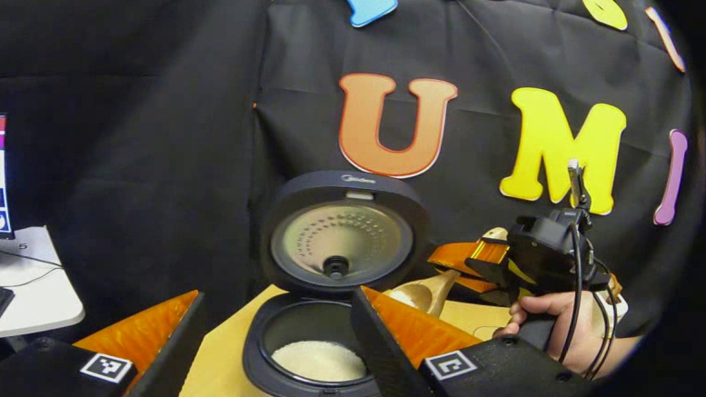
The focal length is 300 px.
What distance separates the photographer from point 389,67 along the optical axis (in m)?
0.723

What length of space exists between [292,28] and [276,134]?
16.78 inches

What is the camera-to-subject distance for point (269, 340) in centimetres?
34.6

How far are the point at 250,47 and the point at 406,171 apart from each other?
663 millimetres

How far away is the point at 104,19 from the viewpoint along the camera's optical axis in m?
0.393

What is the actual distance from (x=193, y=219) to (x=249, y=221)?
197 mm

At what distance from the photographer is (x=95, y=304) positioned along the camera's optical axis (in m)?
0.583

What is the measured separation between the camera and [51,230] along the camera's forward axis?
0.456m

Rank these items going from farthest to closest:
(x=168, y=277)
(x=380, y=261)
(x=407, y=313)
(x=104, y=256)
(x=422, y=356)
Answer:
(x=168, y=277), (x=104, y=256), (x=380, y=261), (x=407, y=313), (x=422, y=356)

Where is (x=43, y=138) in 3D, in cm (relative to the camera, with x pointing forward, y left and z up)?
(38.5, 75.5, 15.8)

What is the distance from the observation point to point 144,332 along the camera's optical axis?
0.272 ft

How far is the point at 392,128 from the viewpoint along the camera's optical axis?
0.735m

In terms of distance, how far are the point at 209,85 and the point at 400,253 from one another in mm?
739

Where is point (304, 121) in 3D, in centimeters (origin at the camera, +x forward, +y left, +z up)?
(80.7, 13.5, 25.6)

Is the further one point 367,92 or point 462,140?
point 367,92

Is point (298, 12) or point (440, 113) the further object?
point (298, 12)

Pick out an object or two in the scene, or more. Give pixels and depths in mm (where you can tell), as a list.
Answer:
- rice cooker [311,382]: 271 mm
- white side table [39,305]
- wooden spoon [422,292]

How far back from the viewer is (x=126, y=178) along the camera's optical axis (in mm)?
603
